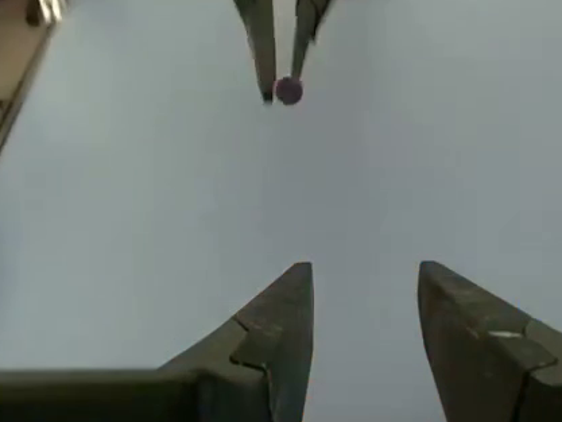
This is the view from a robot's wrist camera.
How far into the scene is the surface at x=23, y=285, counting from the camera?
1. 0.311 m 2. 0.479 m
1. 0.311 m
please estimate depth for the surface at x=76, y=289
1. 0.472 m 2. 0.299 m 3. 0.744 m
2. 0.299 m
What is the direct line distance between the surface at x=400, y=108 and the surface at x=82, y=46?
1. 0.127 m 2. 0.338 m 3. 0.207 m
2. 0.338 m
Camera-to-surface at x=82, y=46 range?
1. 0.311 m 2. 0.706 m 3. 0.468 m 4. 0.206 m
3. 0.468 m
